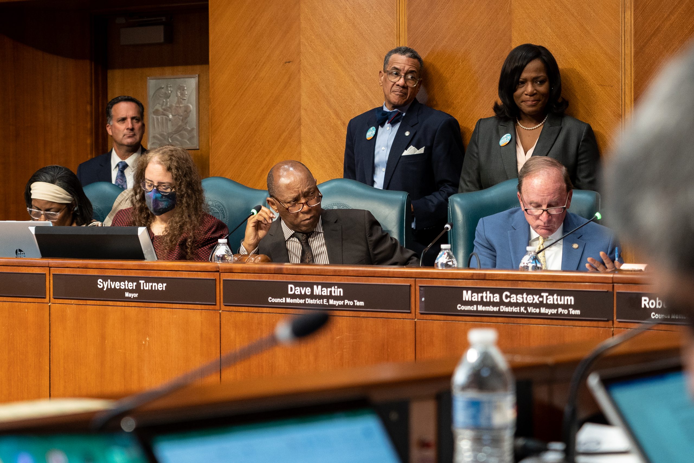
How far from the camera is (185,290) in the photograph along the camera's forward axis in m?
5.15

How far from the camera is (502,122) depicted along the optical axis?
8.17 metres

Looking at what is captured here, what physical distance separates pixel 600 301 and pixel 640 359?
1.84 m

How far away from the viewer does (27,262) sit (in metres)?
5.47

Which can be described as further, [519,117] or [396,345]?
[519,117]

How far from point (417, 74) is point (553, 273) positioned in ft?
14.1

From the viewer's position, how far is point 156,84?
12258 millimetres

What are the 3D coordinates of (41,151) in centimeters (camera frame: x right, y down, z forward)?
(-243, -64, 1223)

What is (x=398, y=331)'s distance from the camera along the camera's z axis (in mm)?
4703

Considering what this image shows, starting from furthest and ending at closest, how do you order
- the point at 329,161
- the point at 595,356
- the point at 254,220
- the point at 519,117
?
1. the point at 329,161
2. the point at 519,117
3. the point at 254,220
4. the point at 595,356

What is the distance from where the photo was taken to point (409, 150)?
8.36 m

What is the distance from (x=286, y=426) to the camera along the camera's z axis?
1.71 metres

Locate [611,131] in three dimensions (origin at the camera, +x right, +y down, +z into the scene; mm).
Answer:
(1485, -557, 8594)

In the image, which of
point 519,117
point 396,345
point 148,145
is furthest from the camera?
point 148,145

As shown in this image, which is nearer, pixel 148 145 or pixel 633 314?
pixel 633 314

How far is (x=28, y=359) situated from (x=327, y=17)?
201 inches

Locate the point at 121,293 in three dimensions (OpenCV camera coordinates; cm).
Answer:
(-77, 21, 527)

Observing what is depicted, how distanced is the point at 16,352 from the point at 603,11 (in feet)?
15.2

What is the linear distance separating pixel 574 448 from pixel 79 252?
3815mm

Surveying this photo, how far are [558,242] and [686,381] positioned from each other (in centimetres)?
425

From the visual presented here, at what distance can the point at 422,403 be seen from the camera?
6.74 feet

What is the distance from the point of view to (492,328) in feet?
14.6
